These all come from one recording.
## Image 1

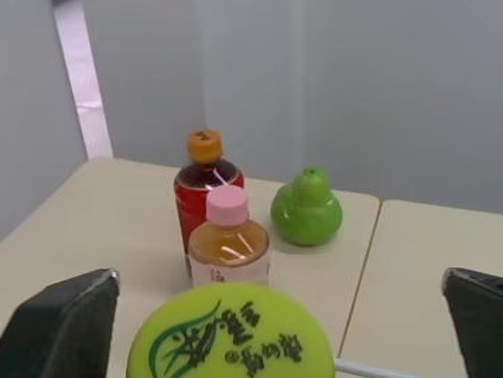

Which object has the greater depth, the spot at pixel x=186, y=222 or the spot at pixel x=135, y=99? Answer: The spot at pixel x=135, y=99.
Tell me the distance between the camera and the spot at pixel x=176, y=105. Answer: 33.0 in.
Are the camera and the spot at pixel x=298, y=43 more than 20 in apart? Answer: Yes.
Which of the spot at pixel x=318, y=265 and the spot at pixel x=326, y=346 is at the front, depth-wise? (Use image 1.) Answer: The spot at pixel x=326, y=346.
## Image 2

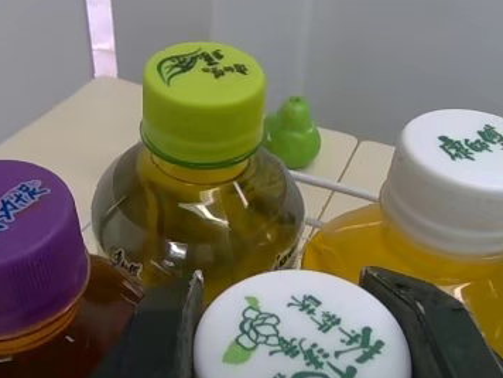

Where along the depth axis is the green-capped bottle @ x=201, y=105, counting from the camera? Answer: 5.1 in.
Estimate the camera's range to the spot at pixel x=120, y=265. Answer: 6.2 in.
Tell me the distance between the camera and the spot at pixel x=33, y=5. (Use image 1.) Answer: 27.9 in.
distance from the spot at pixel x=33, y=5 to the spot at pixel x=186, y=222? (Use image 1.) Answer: 16.2 in.
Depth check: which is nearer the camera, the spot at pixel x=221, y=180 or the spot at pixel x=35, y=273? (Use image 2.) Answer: The spot at pixel x=35, y=273.
